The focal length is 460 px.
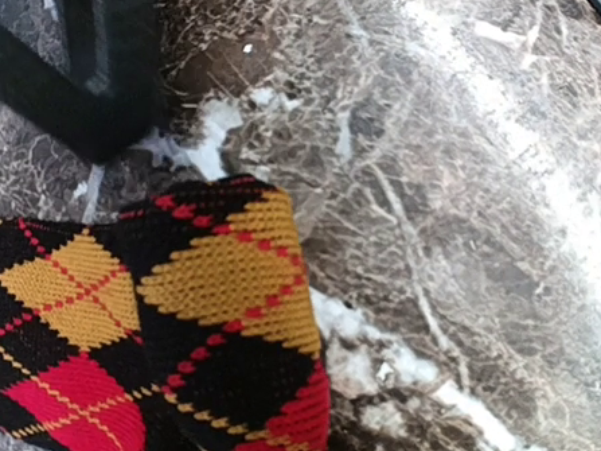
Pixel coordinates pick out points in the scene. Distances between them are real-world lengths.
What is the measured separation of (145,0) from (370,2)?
53 mm

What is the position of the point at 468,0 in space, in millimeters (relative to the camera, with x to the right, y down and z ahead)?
(40, -52, 94)

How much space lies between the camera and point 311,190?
0.103m

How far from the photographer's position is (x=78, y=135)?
81 millimetres

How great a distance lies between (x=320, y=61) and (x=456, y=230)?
49 mm

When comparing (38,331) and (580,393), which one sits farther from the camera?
(38,331)

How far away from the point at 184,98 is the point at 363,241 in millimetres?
57

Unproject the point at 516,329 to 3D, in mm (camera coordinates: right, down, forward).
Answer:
(47, 22, 91)

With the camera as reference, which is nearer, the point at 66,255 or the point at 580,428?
the point at 580,428

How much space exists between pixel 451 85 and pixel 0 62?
8.9cm

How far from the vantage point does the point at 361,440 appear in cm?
9.9

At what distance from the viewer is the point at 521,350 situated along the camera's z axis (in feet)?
0.298

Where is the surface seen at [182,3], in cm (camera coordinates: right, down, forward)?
(-3.1, -6.0, 11.3)

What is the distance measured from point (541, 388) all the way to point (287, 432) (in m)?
0.058

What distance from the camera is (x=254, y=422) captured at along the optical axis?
7.5 centimetres

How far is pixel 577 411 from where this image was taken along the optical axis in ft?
0.285

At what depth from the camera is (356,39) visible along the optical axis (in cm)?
10.1

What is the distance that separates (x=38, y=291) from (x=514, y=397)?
12.4 cm

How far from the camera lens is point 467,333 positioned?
0.094 meters

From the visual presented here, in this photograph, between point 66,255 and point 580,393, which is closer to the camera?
point 580,393

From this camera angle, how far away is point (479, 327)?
93mm
